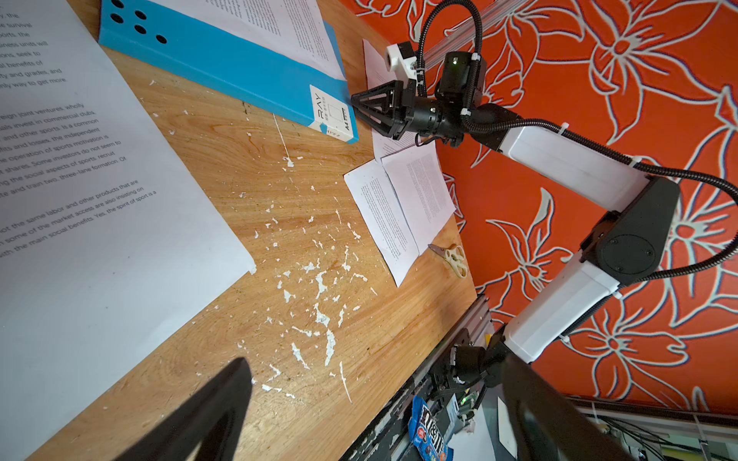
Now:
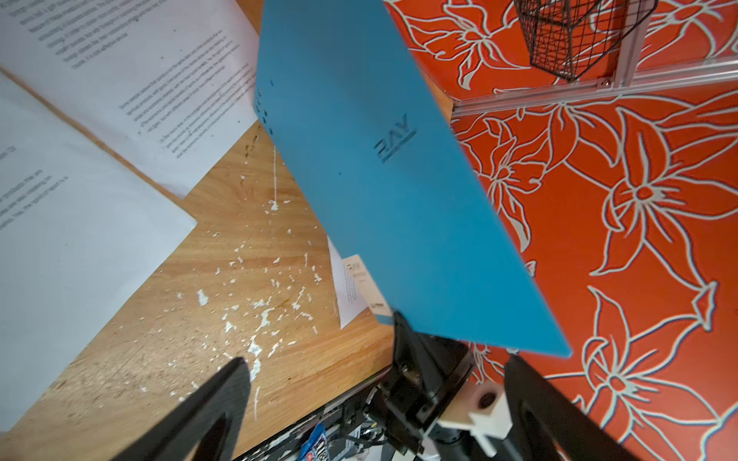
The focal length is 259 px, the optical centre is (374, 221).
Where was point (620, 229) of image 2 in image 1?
[616, 89]
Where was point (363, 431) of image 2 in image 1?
[460, 401]
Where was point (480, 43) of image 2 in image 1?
out of view
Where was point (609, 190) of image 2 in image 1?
[588, 62]
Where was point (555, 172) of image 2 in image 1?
[531, 73]
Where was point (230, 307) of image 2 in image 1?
[282, 274]
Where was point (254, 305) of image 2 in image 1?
[306, 270]
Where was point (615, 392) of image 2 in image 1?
[687, 240]
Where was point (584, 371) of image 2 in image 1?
hidden
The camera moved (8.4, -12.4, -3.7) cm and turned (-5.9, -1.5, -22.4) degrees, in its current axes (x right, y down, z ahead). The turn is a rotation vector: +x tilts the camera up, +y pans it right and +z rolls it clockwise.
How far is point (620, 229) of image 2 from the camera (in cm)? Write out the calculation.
Same point in image 1: (616, 89)
Lens distortion: small, but non-square pixels can throw off triangulation
Estimated depth ≈ 60.0 cm
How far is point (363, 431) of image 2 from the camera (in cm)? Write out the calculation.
Same point in image 1: (460, 401)
Lens distortion: small, but non-square pixels can throw off triangulation
Estimated depth ≈ 60.3 cm
